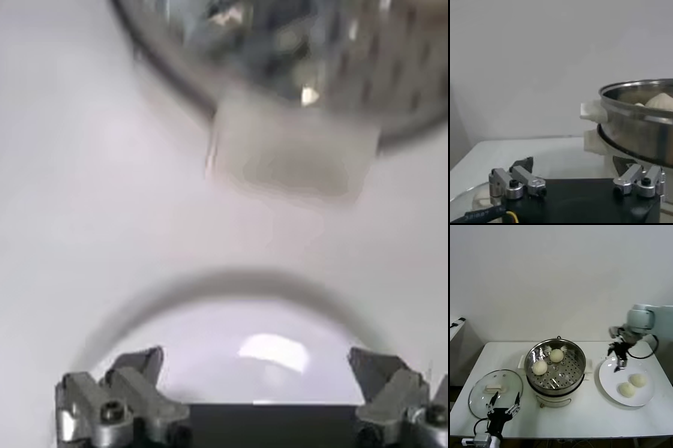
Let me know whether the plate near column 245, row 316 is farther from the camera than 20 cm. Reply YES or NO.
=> YES
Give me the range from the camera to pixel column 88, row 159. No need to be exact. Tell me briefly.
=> Approximately 44 cm.
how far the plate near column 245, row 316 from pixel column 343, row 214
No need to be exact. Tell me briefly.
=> 13 cm
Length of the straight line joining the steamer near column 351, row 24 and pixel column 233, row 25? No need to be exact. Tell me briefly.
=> Roughly 8 cm.
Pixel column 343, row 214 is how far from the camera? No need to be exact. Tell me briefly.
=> About 45 cm from the camera.
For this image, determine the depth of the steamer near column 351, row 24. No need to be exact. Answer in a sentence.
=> That's 32 cm.
